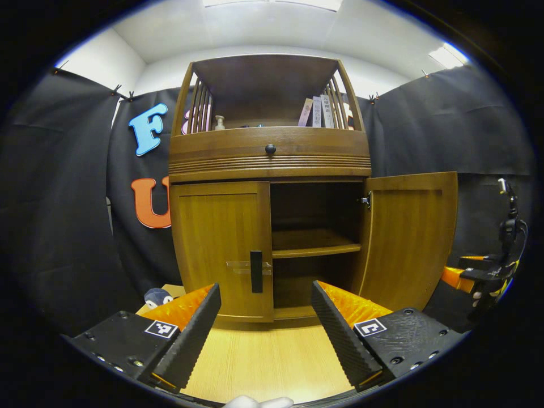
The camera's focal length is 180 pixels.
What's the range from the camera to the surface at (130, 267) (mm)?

728 mm or so.

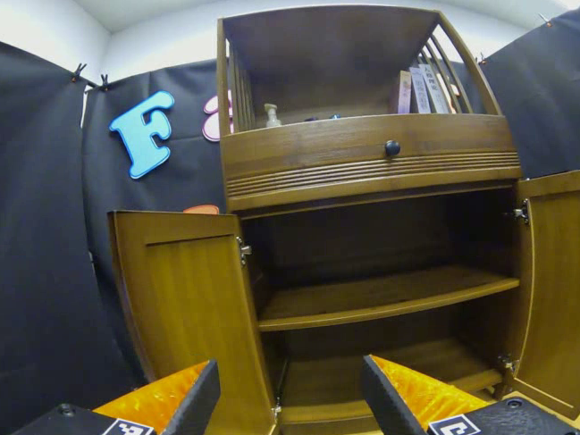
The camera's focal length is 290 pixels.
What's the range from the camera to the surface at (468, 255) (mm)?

625 mm or so.

